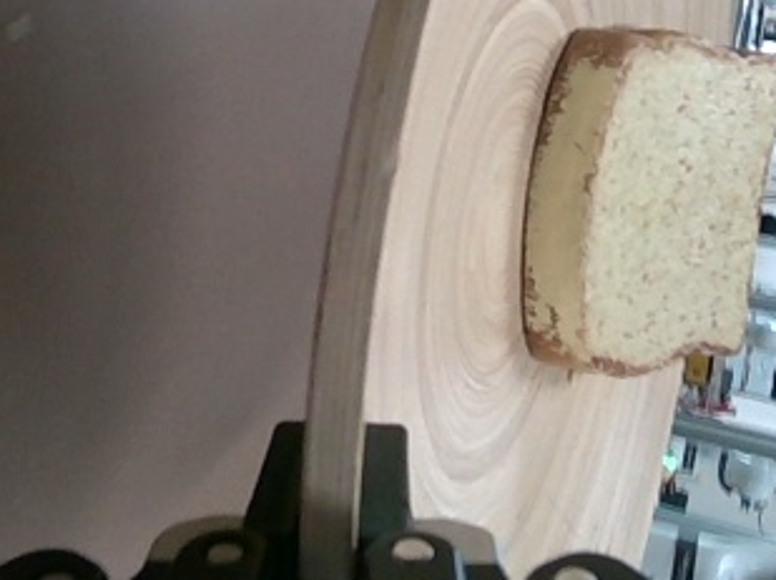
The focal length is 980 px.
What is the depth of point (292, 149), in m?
0.466
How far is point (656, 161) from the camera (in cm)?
24.4
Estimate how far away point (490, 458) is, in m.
0.223
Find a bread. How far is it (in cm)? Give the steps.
Pixel: (656, 136)
Opposite edges: (614, 373), (677, 35)
Size in the image = sqrt((677 - 614)^2 + (373 - 35)^2) = 344 px
True size ≈ 8.7 cm
Depth = focal length * true size / size in the image = 980 * 8.7 / 344 = 24.8 cm
